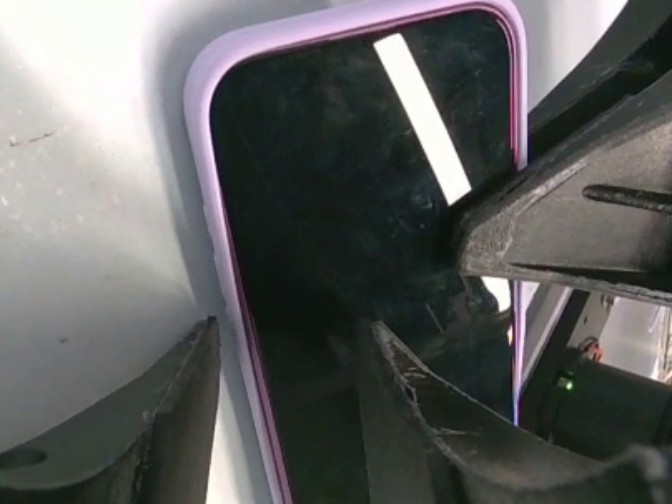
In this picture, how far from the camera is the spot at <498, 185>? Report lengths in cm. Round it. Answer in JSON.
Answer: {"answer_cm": 16}
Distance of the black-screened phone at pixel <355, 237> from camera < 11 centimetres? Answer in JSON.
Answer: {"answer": false}
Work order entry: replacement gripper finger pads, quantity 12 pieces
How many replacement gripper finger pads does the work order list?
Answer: 12 pieces
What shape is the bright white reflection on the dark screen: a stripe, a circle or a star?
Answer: Stripe
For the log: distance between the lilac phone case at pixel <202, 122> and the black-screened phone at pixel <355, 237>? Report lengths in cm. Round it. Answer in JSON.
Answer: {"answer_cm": 4}
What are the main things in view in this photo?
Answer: A phone in a case, black gripper fingers, a pale surface
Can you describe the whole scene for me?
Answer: A phone with a dark screen and a light purple case lies on a pale grey surface. Black gripper fingers reach in from the right and the bottom of the photo. Some dark equipment with a small green light is visible at the lower right.
